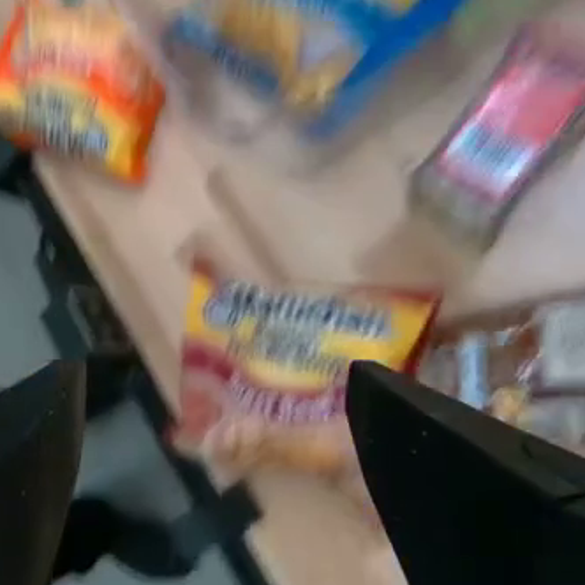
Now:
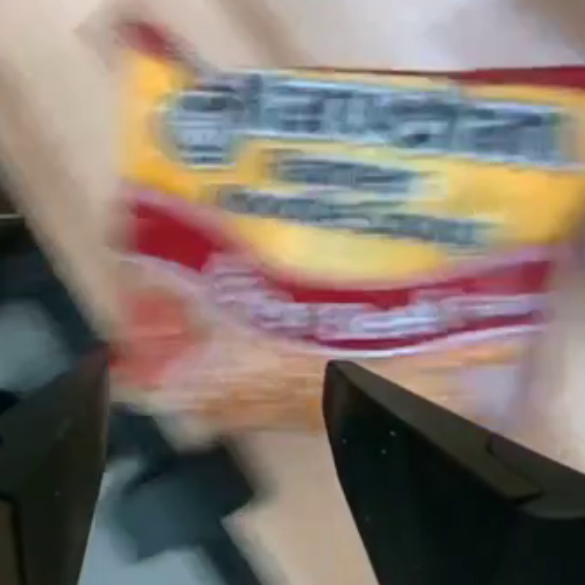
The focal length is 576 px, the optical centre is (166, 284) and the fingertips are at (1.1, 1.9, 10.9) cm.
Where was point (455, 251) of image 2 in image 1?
[339, 374]
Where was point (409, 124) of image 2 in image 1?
[320, 312]
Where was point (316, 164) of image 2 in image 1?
[277, 330]
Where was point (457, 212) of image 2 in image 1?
[340, 355]
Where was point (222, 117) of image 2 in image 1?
[235, 305]
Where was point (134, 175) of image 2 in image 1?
[192, 332]
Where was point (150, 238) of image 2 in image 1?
[198, 364]
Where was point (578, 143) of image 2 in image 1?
[396, 326]
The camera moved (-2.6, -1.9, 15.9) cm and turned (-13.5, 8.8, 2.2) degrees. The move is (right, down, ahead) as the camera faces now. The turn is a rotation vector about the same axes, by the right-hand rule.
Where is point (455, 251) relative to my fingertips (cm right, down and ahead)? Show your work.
Same point in image 1: (339, 374)
Lens distortion: small
With the camera's turn undone = (339, 374) rotated by (13.5, -8.8, -2.2) degrees = (245, 232)
Shift in x = 245 - 455 = -210 px
Pixels from centre = 245 - 166 = 79 px
Depth = (focal length * move right - pixels from centre * move ahead) / shift = (576 * (-2.6) - 79 * 15.9) / (-210) = (-1497.6 - 1256.1) / (-210) = -2753.7 / (-210) = 13.1 cm
Right of the camera = (x - centre x) * depth / focal length = (455 - 166) * 13.1 / 576 = 6.6 cm
Down from the camera = (y - centre y) * depth / focal length = (251 - 284) * 13.1 / 576 = -0.8 cm
Offset = (right, down, depth) - fingertips = (6.6, -0.8, 13.1) - (1.1, 1.9, 10.9) = (5.5, -2.7, 2.2) cm
Would closing now pinch that exact spot? no
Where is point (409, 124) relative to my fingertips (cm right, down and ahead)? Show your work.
Same point in image 1: (320, 312)
Lens distortion: small
With the camera's turn undone = (320, 312) rotated by (13.5, -8.8, -2.2) degrees = (228, 172)
Shift in x = 228 - 409 = -181 px
Pixels from centre = 228 - 166 = 62 px
Depth = (focal length * move right - pixels from centre * move ahead) / shift = (576 * (-2.6) - 62 * 15.9) / (-181) = (-1497.6 - 985.8) / (-181) = -2483.4 / (-181) = 13.7 cm
Right of the camera = (x - centre x) * depth / focal length = (409 - 166) * 13.7 / 576 = 5.8 cm
Down from the camera = (y - centre y) * depth / focal length = (124 - 284) * 13.7 / 576 = -3.8 cm
Offset = (right, down, depth) - fingertips = (5.8, -3.8, 13.7) - (1.1, 1.9, 10.9) = (4.7, -5.7, 2.8) cm
Would closing now pinch that exact spot? no
